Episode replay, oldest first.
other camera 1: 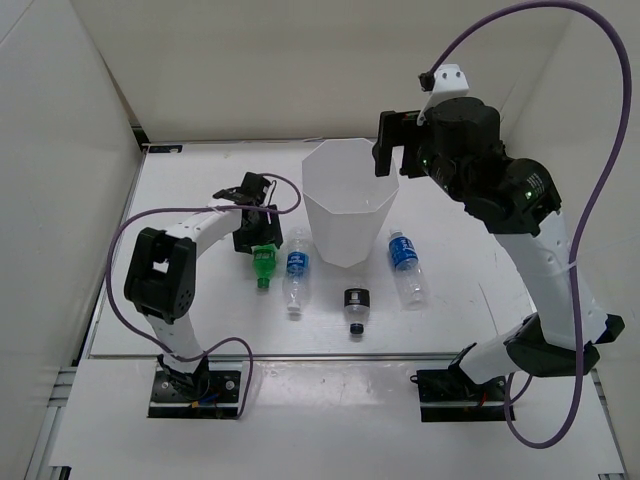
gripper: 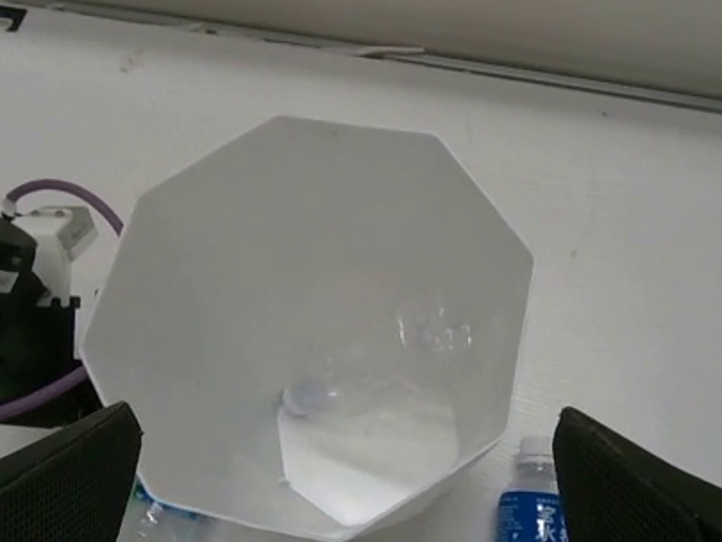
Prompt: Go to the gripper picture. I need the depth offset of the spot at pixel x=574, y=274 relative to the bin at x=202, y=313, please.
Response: 0.194 m.

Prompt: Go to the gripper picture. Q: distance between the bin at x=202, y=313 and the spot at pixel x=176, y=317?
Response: 0.028 m.

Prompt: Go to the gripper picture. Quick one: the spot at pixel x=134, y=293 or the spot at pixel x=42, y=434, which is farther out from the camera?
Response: The spot at pixel x=42, y=434.

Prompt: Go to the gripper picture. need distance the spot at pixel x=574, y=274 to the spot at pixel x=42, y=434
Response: 0.501 m.

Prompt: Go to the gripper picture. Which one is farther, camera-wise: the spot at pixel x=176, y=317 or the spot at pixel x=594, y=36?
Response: The spot at pixel x=594, y=36.

